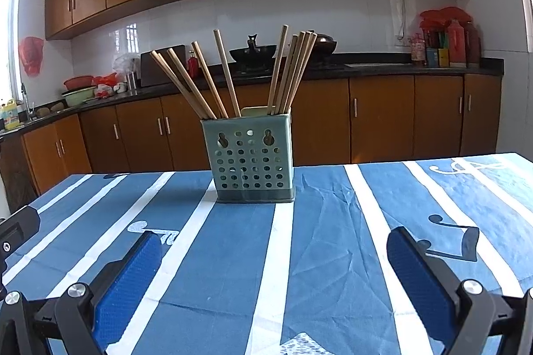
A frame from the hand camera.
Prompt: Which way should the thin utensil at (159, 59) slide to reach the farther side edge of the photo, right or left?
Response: right

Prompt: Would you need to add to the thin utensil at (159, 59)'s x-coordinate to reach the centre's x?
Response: yes

